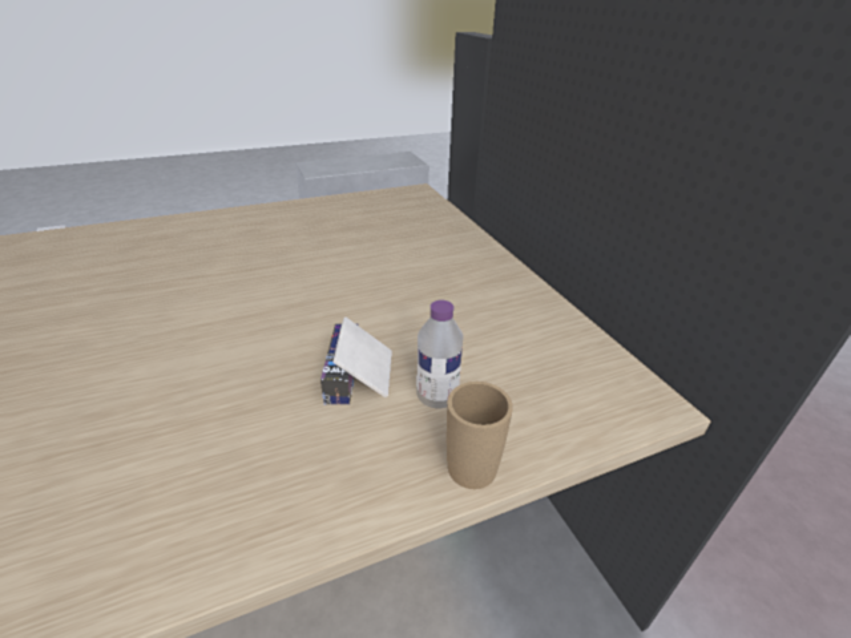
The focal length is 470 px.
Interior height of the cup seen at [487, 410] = 10.5 cm
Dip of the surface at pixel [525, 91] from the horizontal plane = 90 degrees
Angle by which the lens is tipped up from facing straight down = 55 degrees
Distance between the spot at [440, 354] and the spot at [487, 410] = 9.3 cm
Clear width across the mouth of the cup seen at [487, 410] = 6.1 cm
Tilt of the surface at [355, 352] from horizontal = 44 degrees
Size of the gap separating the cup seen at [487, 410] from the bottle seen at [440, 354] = 6.8 cm
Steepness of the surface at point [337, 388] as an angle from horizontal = 90 degrees
